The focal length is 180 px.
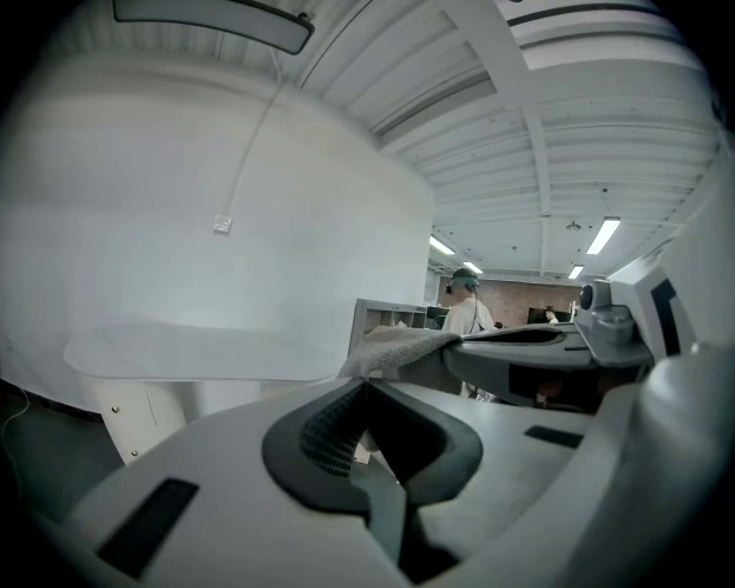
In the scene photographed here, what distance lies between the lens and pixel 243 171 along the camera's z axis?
0.788 meters

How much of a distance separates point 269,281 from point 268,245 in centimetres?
22.3

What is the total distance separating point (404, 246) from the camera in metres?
1.775

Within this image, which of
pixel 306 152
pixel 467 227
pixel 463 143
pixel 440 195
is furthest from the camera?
pixel 467 227

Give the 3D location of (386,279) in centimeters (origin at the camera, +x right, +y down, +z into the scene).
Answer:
(17.7, -13.9, 165.9)

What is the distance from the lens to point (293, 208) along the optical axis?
1027 mm

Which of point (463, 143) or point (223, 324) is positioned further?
point (463, 143)

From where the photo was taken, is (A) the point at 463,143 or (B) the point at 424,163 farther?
(B) the point at 424,163

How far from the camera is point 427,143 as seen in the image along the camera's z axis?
1361 mm

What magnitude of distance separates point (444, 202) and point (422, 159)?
3.064 ft

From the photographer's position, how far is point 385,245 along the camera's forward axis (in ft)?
5.236

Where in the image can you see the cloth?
(395, 343)

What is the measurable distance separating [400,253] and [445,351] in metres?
1.708

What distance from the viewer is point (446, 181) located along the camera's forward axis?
6.168 feet

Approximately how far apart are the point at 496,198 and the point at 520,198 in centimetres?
33.1

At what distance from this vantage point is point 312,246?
115.3 centimetres

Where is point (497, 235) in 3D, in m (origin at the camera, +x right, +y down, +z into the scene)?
(2.517, -1.121, 2.927)

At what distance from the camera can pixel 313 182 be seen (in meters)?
1.076
